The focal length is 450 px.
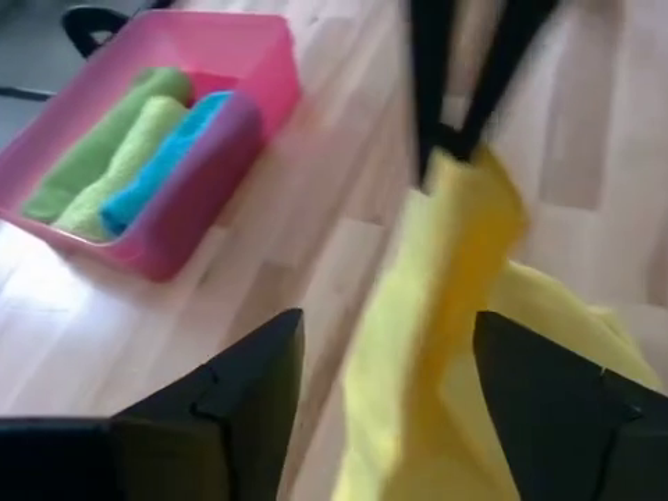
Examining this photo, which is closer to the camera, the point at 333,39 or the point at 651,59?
the point at 651,59

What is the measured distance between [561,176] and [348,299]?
0.178m

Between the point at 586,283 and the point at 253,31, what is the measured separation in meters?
0.341

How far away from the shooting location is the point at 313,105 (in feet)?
1.385

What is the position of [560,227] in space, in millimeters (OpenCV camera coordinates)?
(153, -15, 295)

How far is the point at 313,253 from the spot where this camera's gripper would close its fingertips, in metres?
0.227

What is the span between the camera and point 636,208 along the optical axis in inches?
11.35

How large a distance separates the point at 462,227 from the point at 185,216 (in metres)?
0.260

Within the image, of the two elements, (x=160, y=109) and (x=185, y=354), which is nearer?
(x=185, y=354)

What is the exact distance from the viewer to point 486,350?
9.7 cm

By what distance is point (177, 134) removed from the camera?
370mm

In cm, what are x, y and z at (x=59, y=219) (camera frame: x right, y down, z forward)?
(-21.3, -2.4, 35.9)

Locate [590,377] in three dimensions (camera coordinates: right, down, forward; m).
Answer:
(0.041, 0.021, 0.070)

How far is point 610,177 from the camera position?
30.6cm

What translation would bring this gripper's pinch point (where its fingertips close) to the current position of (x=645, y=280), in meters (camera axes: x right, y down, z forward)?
(0.173, -0.002, 0.154)

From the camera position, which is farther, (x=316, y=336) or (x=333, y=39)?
(x=333, y=39)

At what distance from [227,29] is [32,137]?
19.4 cm

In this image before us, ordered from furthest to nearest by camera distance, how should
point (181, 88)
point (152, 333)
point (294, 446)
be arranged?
point (181, 88) → point (152, 333) → point (294, 446)

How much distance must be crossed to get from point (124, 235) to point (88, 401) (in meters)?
0.115

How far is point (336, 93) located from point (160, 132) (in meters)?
0.160

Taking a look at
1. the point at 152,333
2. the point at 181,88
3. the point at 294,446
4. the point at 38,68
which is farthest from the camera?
the point at 38,68

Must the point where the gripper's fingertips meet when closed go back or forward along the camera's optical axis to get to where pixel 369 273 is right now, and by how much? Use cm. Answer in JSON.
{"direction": "forward", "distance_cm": 20.4}

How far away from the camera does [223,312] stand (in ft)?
1.064

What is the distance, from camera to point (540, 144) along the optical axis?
1.103ft

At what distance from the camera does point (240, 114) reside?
363 mm

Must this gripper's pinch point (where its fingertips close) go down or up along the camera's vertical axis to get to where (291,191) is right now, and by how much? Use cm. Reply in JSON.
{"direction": "up", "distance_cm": 6.8}

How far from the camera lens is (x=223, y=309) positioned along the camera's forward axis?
0.325 metres
